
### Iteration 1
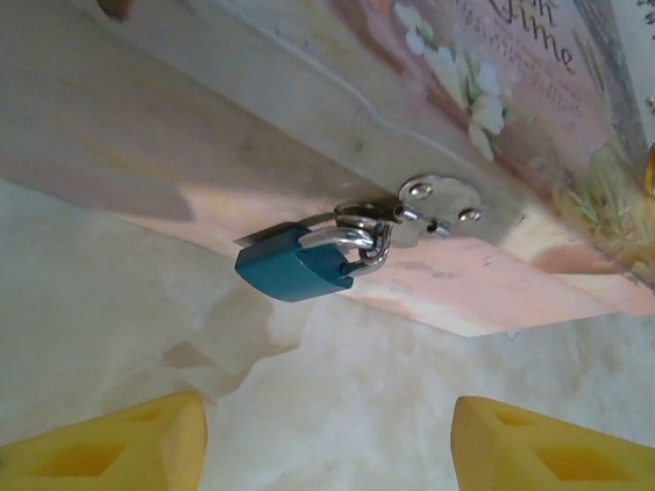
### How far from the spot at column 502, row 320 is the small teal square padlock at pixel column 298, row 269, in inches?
4.0


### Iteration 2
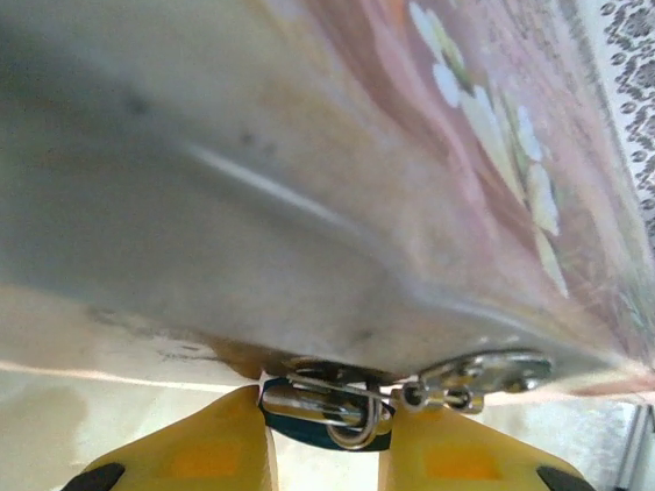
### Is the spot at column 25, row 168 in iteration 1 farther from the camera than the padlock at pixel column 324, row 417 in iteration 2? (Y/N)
Y.


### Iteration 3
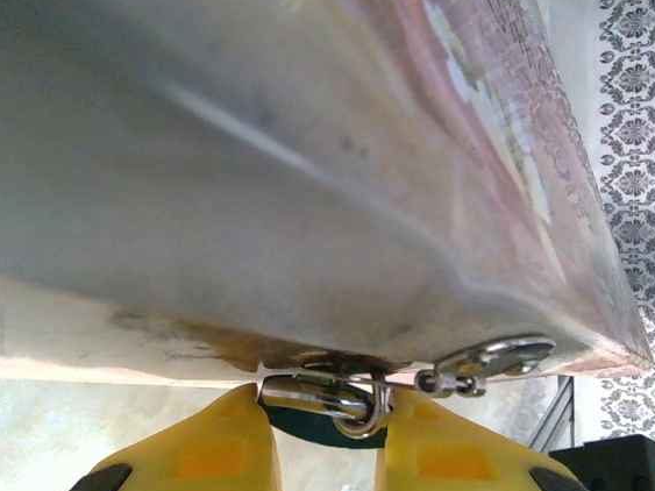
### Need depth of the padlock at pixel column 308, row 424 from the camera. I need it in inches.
3.4


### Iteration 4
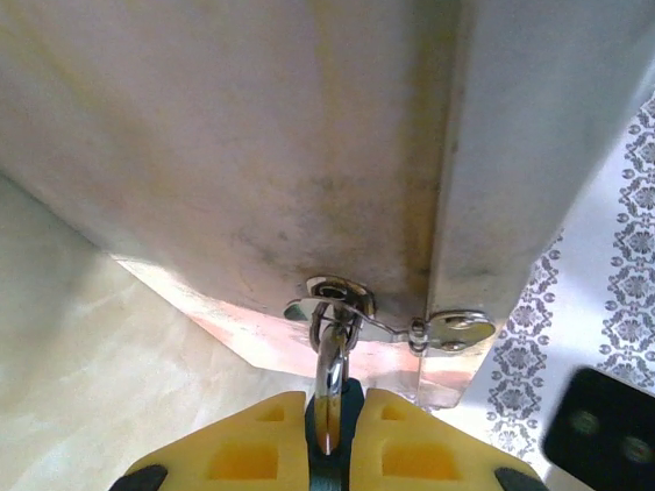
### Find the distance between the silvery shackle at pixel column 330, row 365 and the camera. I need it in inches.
3.0

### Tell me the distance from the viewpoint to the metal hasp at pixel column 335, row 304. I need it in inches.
3.2

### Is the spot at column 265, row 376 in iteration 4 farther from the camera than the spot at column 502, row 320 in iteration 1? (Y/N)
Y.

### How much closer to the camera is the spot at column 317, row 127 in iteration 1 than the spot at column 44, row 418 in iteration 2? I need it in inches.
0.9

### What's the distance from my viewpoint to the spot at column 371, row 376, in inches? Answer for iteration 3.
3.3

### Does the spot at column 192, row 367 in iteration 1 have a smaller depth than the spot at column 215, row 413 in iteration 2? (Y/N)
N.

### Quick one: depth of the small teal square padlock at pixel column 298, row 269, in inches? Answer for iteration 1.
4.7

